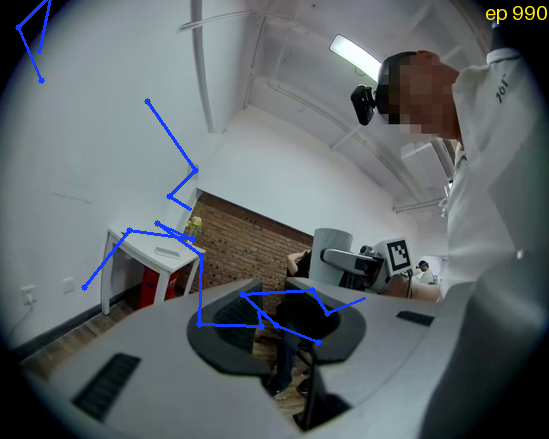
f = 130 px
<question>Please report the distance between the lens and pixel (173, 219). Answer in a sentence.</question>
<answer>The depth of pixel (173, 219) is 1.33 m.</answer>
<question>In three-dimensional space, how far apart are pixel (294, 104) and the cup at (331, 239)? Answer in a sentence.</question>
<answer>A straight line from pixel (294, 104) to the cup at (331, 239) would be 2.23 m long.</answer>
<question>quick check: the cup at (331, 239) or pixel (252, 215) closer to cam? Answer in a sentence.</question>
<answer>The cup at (331, 239) and pixel (252, 215) differ in depth, and the closer of them is the cup at (331, 239).</answer>
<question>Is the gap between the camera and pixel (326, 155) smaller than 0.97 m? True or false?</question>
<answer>False</answer>
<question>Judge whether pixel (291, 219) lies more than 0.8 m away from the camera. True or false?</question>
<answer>True</answer>
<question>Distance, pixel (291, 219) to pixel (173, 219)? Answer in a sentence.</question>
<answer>The distance separating pixel (291, 219) and pixel (173, 219) is roughly 1.49 m.</answer>
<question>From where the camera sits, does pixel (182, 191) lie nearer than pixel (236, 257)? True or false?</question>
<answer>True</answer>
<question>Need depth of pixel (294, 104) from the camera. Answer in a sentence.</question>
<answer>The camera sees pixel (294, 104) at a depth of 1.56 m.</answer>
